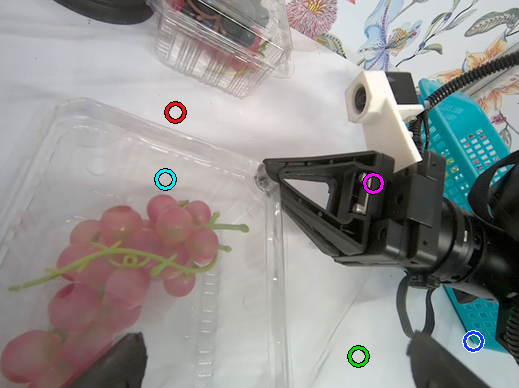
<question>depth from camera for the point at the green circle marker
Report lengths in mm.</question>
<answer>234 millimetres</answer>
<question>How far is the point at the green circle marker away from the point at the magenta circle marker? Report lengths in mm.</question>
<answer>160 millimetres</answer>
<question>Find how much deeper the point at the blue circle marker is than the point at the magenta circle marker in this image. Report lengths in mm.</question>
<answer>161 millimetres</answer>
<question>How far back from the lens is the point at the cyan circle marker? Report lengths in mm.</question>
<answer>213 millimetres</answer>
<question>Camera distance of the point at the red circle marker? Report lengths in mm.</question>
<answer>246 millimetres</answer>
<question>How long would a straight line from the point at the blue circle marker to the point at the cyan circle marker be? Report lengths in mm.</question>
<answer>394 millimetres</answer>
